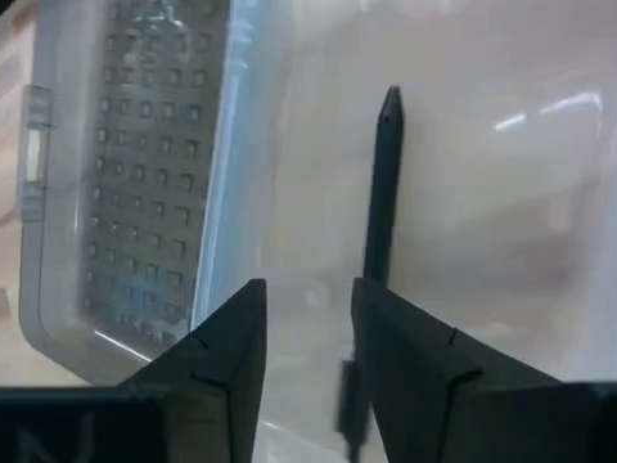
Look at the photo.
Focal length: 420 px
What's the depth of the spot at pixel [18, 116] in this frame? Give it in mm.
284 millimeters.
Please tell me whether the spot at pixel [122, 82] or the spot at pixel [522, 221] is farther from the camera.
The spot at pixel [122, 82].
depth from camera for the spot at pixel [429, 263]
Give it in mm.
168 millimeters.
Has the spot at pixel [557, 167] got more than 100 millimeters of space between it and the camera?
Yes.
